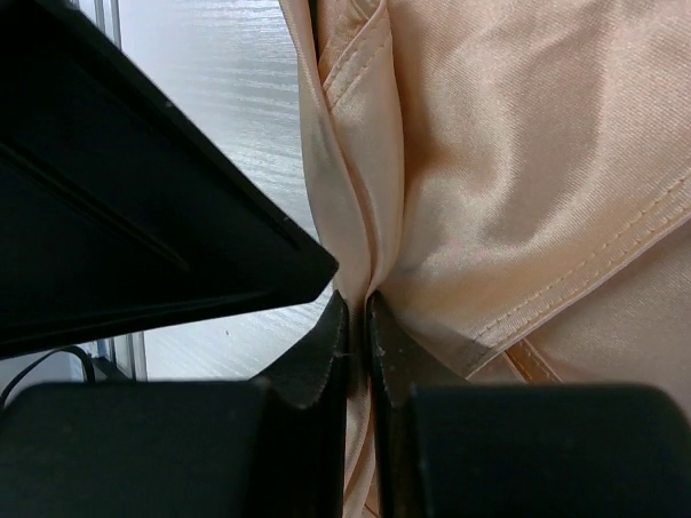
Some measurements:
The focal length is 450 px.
**Say how far the tool tip is from the cloth at (515, 129). [centimetres] No need to be exact. Tell me briefly.**
My estimate: 7 cm.

